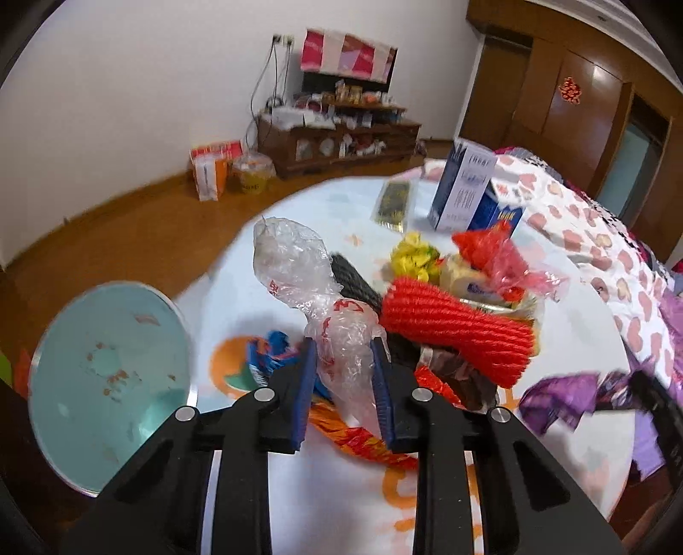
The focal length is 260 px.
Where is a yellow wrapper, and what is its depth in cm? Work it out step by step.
Position in the image: (414, 255)
Opposite edges: (391, 253), (441, 261)
Apparent span = sqrt((441 - 391)^2 + (261 - 253)^2) = 51 px
Real span: about 5.2 cm
Depth = focal length * real span / apparent span = 260 * 5.2 / 51 = 26.5 cm
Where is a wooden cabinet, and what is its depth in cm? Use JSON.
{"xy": [337, 136], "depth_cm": 175.2}
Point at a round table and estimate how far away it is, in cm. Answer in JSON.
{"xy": [341, 487], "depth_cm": 12.4}
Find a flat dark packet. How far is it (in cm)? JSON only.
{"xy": [393, 205], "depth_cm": 35.9}
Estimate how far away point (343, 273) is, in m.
0.21
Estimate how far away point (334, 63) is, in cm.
152.0
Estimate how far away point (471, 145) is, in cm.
27.9
